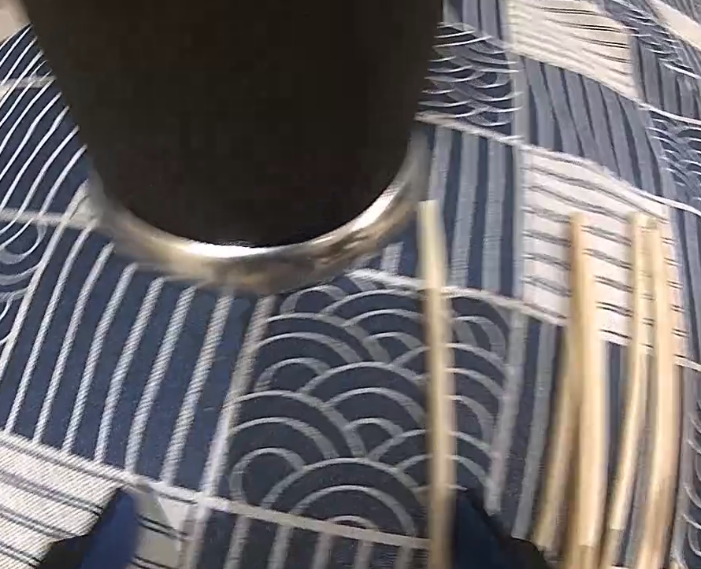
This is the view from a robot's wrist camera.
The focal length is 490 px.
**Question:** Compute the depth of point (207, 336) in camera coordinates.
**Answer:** 12.6 centimeters

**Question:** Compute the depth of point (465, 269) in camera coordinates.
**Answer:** 14.6 centimeters

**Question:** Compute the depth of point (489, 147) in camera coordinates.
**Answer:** 17.2 centimeters

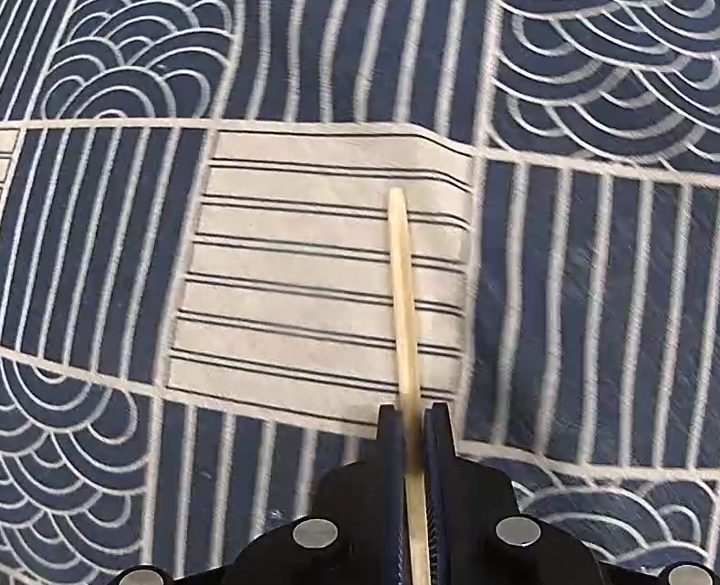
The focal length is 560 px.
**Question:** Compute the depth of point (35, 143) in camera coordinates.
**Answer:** 12.0 centimeters

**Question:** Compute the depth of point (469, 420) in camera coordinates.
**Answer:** 9.8 centimeters

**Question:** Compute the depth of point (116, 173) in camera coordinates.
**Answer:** 11.4 centimeters

